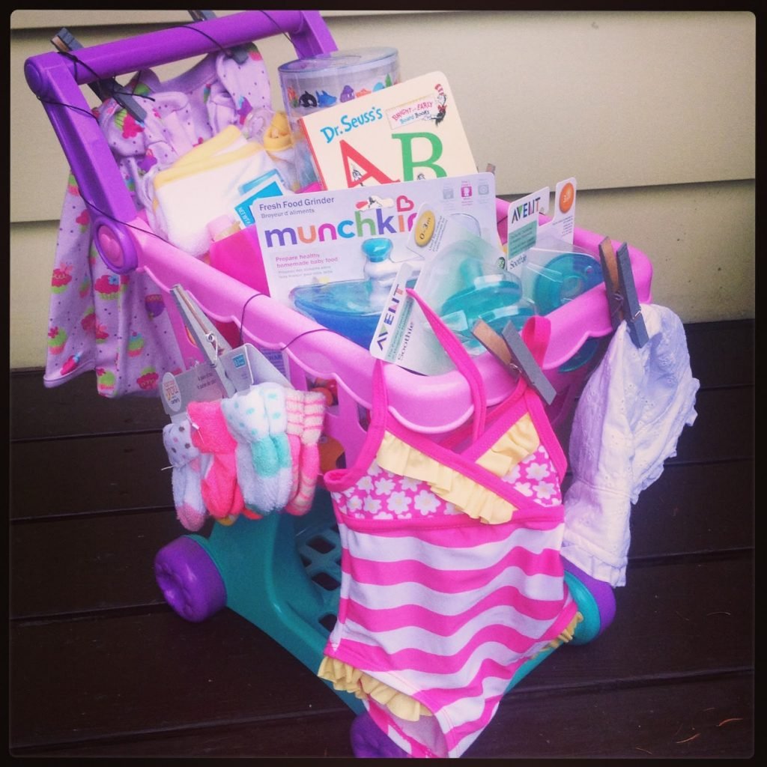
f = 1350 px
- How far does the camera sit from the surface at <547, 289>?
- It's roughly 95.3 cm from the lens.
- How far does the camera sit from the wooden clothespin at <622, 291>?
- It's roughly 91.0 cm from the lens.
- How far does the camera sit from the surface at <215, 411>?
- It's roughly 91.6 cm from the lens.
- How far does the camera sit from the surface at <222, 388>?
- It's roughly 94.4 cm from the lens.
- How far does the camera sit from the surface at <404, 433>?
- It's roughly 84.6 cm from the lens.
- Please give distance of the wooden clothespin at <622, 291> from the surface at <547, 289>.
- It comes to 6.3 cm.
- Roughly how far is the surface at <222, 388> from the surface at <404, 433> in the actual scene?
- Best guess: 16.3 cm.
